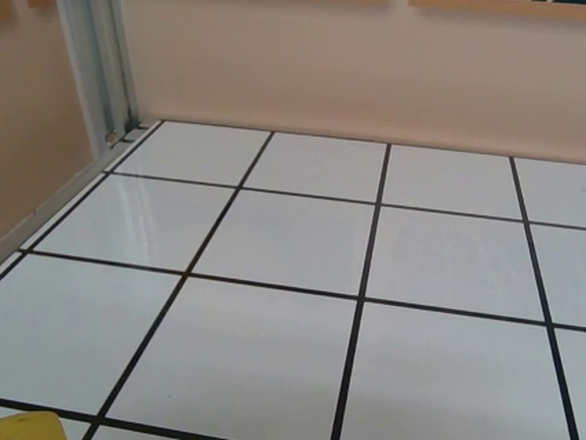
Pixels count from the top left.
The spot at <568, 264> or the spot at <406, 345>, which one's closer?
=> spot at <406, 345>
